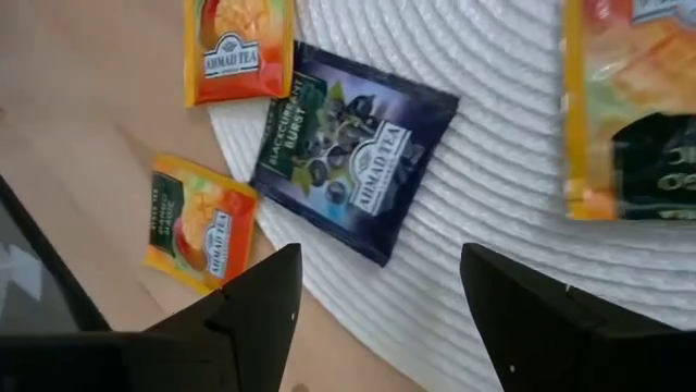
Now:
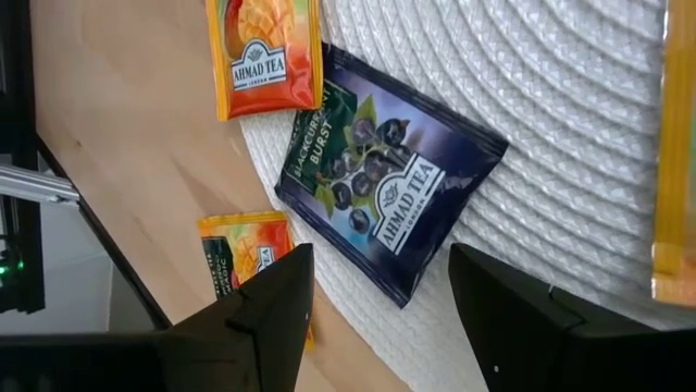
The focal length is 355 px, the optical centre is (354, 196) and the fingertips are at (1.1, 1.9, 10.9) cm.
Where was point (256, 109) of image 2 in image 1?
[226, 96]
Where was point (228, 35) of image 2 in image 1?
[204, 27]
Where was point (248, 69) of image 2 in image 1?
[221, 59]
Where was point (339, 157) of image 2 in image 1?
[314, 137]
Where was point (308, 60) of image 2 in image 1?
[280, 54]
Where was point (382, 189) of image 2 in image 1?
[356, 157]
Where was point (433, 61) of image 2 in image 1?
[392, 47]
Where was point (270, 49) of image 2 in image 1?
[244, 42]
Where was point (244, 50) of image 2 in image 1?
[218, 42]
